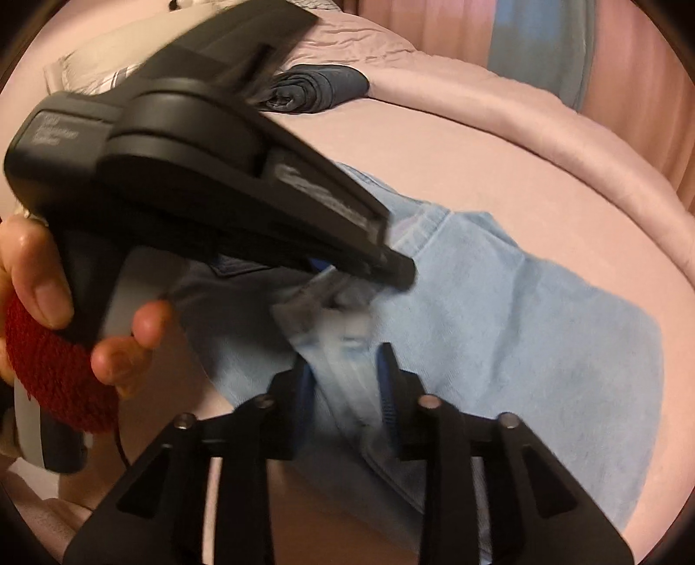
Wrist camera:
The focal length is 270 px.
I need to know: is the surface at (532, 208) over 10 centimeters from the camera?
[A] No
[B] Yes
[B]

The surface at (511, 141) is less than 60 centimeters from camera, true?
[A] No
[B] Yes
[B]

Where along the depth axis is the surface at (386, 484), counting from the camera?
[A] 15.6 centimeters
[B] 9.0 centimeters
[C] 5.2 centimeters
[B]

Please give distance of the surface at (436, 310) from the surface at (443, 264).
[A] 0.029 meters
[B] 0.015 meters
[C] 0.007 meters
[A]

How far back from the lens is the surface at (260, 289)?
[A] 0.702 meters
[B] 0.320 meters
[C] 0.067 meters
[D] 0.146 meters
[D]

